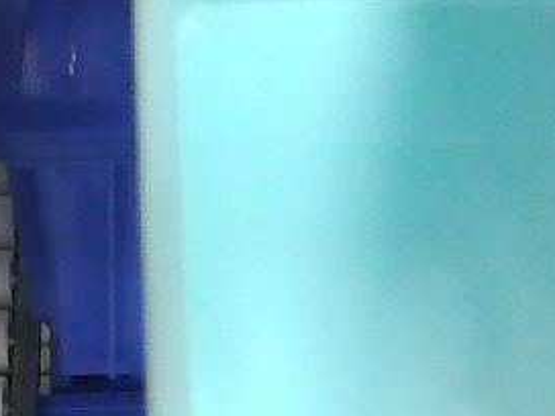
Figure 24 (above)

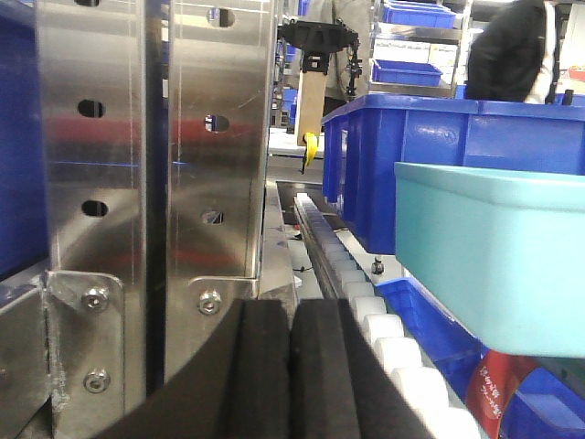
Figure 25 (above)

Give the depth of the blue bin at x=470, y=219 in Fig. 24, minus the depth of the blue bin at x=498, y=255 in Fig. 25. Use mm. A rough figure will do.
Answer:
-40 millimetres
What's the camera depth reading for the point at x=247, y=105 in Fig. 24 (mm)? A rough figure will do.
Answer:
About 231 millimetres
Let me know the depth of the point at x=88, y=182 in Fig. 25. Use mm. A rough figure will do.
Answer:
About 221 millimetres
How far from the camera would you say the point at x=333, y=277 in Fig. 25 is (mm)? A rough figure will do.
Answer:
About 492 millimetres
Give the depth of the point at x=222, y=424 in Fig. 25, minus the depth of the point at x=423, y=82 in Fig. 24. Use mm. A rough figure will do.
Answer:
-160 millimetres
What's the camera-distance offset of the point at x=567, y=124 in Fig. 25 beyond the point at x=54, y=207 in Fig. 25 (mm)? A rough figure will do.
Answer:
About 240 millimetres
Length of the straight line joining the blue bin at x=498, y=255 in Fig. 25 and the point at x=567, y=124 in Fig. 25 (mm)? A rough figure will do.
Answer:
About 291 millimetres
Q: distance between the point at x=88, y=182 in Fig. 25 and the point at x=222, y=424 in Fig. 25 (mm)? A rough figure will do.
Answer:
About 177 millimetres
